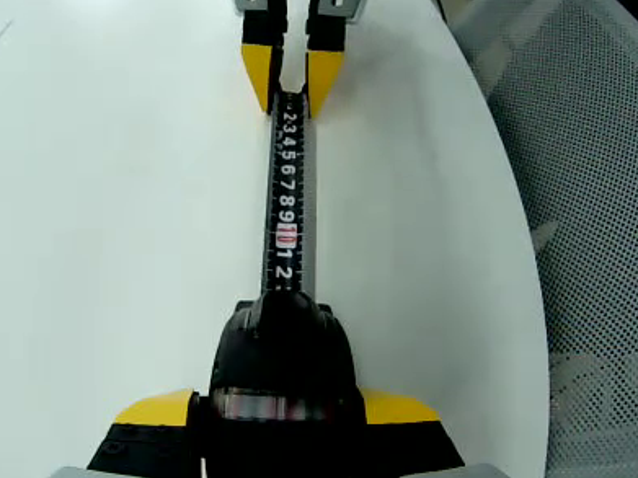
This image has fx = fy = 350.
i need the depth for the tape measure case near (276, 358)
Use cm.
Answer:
9.5 cm.
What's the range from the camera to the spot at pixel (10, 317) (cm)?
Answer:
16.2 cm.
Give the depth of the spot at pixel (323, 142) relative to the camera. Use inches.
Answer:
8.6 in.
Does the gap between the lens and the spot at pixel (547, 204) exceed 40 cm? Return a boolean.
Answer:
False
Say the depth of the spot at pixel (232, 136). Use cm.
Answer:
21.8 cm.
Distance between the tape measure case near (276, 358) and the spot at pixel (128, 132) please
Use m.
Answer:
0.209 m.
